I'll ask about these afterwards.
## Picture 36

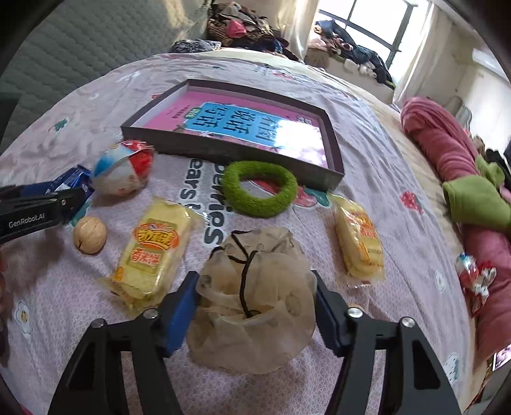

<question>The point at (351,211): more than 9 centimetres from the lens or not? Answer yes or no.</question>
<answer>yes</answer>
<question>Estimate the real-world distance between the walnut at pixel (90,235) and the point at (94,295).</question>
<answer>That's roughly 4.9 centimetres.</answer>
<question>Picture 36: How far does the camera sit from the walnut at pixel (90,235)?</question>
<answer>That's 11.8 centimetres.</answer>
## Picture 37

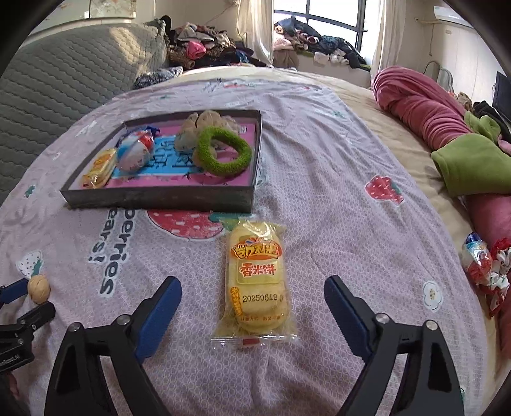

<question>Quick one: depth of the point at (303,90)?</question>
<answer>Close to 55.7 centimetres.</answer>
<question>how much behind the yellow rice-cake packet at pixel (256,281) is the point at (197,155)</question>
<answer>Close to 9.7 centimetres.</answer>
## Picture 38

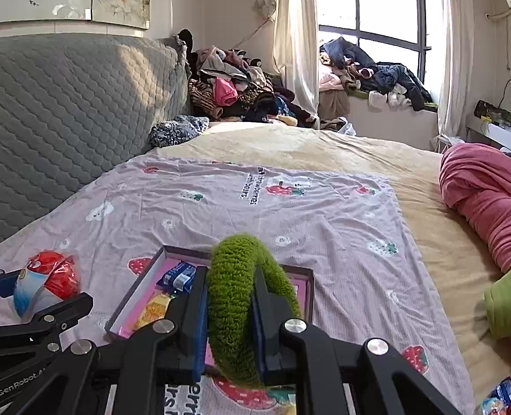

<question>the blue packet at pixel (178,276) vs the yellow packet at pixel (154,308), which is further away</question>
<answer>The more distant is the blue packet.</answer>
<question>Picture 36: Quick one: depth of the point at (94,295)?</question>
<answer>The depth is 10.7 centimetres.</answer>
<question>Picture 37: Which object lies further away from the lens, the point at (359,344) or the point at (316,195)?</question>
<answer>The point at (316,195) is more distant.</answer>
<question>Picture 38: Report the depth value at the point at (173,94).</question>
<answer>Roughly 146.9 centimetres.</answer>
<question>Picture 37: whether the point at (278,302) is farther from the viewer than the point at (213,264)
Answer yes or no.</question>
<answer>no</answer>
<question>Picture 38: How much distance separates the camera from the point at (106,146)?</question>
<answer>Looks like 95.8 centimetres.</answer>
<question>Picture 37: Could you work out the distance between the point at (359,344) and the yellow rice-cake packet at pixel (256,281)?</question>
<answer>I get 7.2 centimetres.</answer>
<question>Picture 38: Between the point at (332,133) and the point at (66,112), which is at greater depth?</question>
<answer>The more distant is the point at (332,133).</answer>
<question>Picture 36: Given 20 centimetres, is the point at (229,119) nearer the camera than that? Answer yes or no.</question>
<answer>no</answer>
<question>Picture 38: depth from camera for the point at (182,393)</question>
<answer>That's 29.4 centimetres.</answer>
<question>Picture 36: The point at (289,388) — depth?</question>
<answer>I'd say 9.7 centimetres.</answer>
